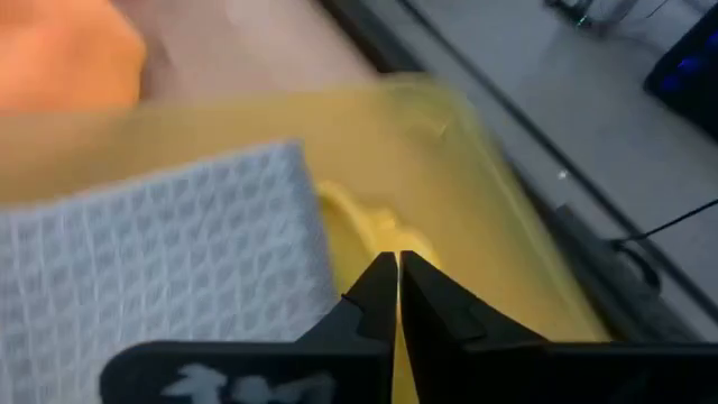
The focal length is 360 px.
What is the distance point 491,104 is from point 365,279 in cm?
170.4

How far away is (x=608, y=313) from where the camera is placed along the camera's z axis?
16.8 centimetres

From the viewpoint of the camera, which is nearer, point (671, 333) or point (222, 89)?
point (671, 333)

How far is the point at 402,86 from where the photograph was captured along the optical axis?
23.5cm

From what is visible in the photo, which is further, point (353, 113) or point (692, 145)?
point (692, 145)

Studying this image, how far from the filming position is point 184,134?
19.5 centimetres

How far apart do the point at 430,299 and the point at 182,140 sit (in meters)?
0.17

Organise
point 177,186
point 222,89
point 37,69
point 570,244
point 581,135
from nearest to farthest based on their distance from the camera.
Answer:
point 177,186 < point 37,69 < point 570,244 < point 222,89 < point 581,135

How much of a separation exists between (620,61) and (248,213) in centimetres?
246.7

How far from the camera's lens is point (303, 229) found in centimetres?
11.8

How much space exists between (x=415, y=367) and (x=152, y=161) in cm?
16.5

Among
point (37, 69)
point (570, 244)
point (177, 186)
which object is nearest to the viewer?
point (177, 186)

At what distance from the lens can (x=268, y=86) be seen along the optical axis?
0.732ft

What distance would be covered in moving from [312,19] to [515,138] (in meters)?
1.44

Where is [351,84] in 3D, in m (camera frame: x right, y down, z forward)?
(-0.005, -0.077, 0.235)

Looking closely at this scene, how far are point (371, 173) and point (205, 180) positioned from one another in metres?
0.10

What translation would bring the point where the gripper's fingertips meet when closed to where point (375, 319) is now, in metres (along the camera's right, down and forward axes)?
(-0.008, 0.002, -0.044)

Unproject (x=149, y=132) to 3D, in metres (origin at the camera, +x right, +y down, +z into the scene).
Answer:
(-0.112, -0.038, 0.192)

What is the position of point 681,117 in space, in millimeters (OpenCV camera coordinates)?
(1574, -424, 1765)

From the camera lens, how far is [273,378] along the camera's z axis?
3.6 cm

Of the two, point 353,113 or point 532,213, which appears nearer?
point 532,213

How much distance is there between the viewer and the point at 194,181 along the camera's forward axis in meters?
0.12

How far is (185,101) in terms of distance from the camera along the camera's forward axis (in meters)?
0.21

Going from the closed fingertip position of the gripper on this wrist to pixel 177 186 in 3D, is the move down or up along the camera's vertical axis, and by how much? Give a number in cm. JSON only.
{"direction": "up", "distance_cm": 2.4}

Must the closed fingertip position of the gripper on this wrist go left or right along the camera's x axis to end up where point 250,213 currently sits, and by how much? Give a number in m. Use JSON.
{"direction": "left", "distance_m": 0.046}

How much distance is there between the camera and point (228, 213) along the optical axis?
0.12m

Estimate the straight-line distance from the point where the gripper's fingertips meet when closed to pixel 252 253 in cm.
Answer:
4.5
